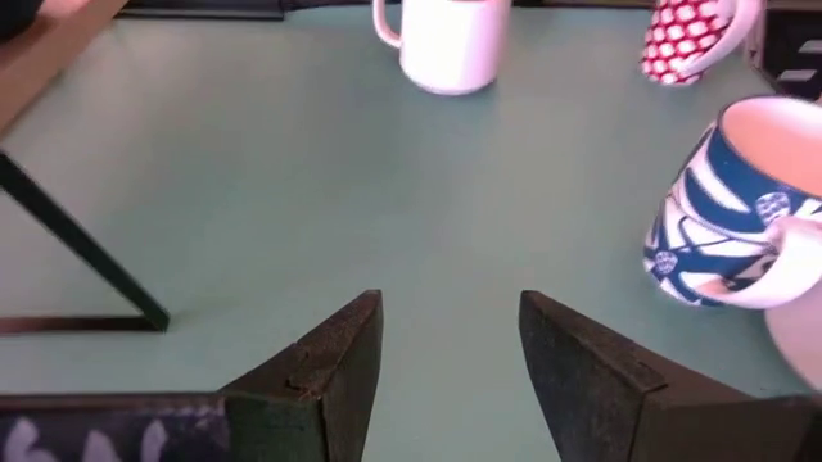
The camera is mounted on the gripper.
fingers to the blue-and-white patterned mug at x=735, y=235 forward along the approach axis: 10.0 centimeters
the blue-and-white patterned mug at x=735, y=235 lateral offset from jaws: right 15.2 centimeters
